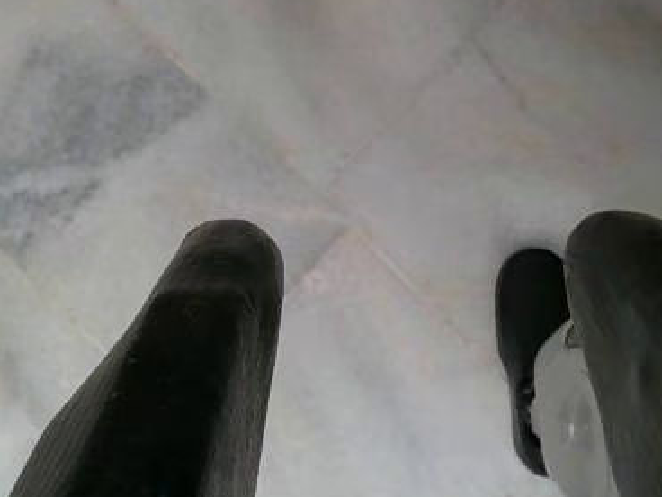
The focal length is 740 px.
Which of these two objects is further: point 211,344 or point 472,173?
point 472,173

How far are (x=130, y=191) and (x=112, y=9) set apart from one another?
6.56 inches

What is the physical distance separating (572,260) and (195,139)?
592 mm

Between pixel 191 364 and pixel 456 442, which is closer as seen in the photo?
pixel 191 364

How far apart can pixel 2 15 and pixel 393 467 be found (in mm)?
547

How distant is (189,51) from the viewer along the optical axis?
0.661 m

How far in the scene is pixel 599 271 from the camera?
91mm

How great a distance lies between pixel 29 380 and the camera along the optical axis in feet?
2.313

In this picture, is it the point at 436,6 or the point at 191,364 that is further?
the point at 436,6

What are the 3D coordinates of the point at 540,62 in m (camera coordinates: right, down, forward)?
(0.178, -0.158, 0.608)

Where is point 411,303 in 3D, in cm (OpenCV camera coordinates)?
(7.0, 4.8, 64.0)

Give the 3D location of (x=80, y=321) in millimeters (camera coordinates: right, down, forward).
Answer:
(-230, 67, 693)

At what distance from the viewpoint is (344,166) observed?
64.3 centimetres

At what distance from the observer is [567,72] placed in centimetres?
60.4

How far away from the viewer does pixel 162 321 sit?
0.072 m

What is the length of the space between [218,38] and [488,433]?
42.0 centimetres

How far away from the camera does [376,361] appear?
64.8 cm

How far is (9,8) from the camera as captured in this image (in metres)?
0.690

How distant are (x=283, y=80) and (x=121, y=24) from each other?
16.0cm

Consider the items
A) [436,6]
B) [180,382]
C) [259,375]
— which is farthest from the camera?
[436,6]

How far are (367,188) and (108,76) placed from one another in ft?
0.849

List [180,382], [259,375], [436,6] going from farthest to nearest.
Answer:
[436,6] > [259,375] > [180,382]

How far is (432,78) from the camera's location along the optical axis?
2.050ft
